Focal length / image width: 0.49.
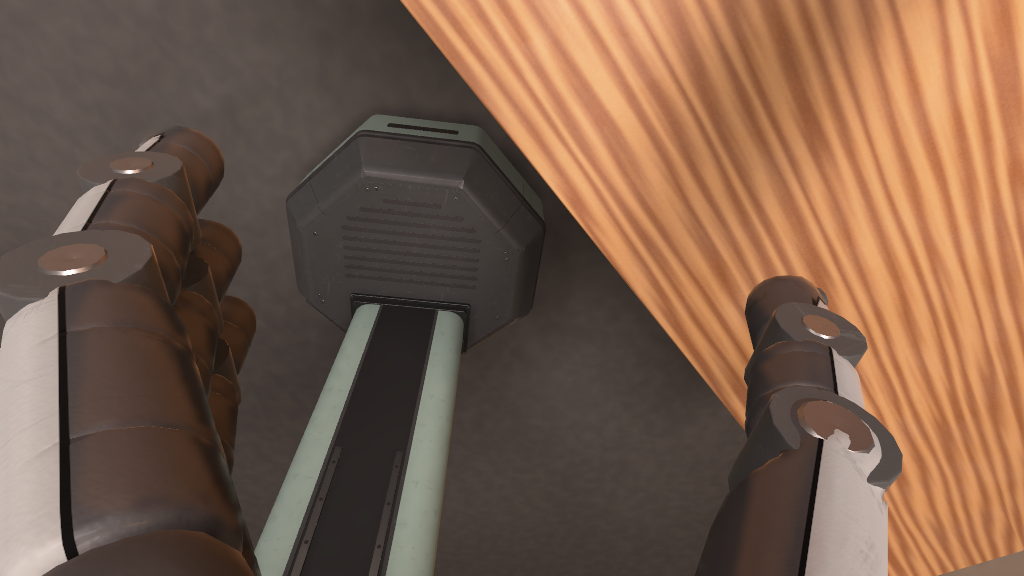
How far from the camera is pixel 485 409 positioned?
5.394 ft

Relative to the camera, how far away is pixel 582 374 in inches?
61.29

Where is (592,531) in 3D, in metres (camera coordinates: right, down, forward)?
(0.319, 0.964, 2.035)

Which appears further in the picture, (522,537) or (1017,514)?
(522,537)

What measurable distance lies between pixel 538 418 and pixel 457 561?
3.076ft

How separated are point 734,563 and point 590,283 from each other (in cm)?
131.5

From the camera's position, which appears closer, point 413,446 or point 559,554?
point 413,446

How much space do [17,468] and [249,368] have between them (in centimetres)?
169.4

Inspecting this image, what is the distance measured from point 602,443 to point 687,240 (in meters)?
1.451

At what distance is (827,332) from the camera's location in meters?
0.112

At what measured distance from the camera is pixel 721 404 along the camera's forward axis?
5.342 feet

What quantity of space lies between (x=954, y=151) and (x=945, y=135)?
0.054 feet

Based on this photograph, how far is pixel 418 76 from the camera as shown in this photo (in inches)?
42.42

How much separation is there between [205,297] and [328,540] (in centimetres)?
65.6

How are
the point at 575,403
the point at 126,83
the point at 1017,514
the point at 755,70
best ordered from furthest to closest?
the point at 575,403 → the point at 126,83 → the point at 1017,514 → the point at 755,70

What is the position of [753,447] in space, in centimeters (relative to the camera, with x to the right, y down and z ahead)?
(4.4, 2.9, 9.3)

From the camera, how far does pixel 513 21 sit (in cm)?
32.1

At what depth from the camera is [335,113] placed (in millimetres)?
1121

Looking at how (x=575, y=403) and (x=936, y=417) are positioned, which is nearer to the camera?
(x=936, y=417)

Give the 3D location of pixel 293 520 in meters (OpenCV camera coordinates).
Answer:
(-0.286, 0.304, 0.672)

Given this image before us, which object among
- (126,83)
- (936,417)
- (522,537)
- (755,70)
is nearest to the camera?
(755,70)

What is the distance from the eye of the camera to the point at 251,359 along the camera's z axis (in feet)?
5.008

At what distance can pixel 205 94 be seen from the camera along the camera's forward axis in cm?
109.9
